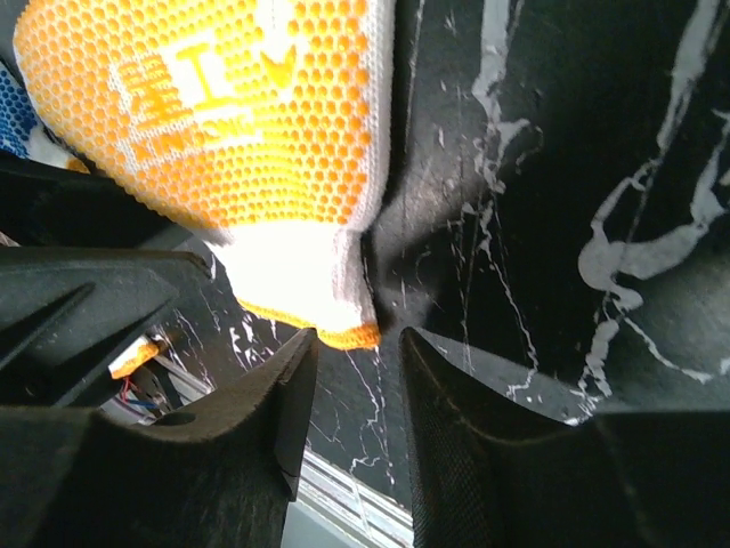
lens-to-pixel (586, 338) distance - 11.7 cm
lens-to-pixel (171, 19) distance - 12.4 cm
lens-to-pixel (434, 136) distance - 11.3 cm
